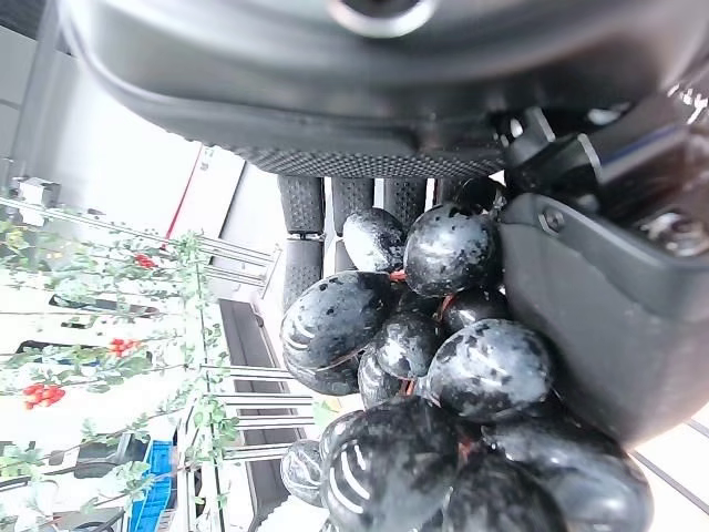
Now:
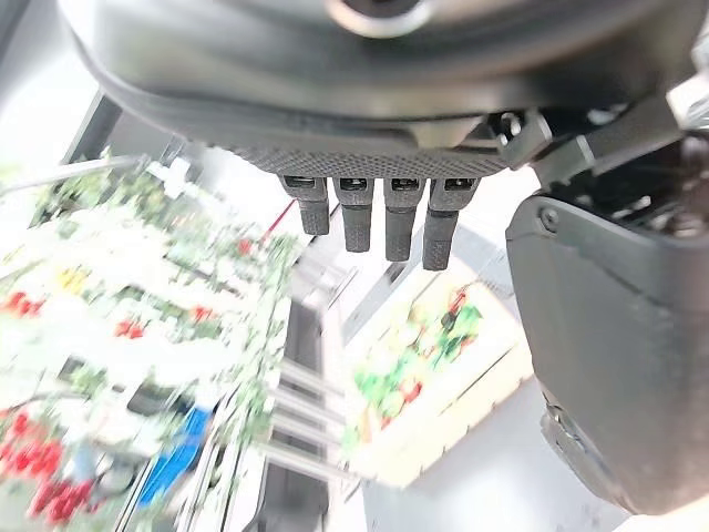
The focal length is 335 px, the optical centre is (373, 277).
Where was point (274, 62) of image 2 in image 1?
on the gripper
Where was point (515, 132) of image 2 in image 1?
on the gripper
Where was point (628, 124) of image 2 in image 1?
on the gripper
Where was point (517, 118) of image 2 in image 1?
on the gripper
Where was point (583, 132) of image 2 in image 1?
on the gripper
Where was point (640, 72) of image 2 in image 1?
on the gripper
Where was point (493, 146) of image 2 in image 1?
on the gripper
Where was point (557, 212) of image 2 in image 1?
on the gripper
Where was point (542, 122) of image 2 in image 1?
on the gripper
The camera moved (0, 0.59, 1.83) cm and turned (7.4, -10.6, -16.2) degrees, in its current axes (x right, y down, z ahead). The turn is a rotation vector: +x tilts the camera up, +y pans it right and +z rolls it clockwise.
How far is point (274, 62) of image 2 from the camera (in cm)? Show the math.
Match in image 1: it moves with the camera, so can't triangulate
Depth by eye ≈ 5.5 cm
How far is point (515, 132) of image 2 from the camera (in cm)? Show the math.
Match in image 1: it moves with the camera, so can't triangulate
Depth by eye ≈ 6.2 cm
